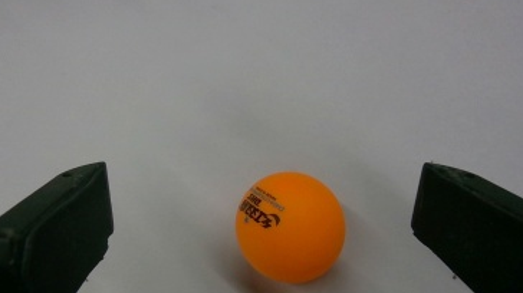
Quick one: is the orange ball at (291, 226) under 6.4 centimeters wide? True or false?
true
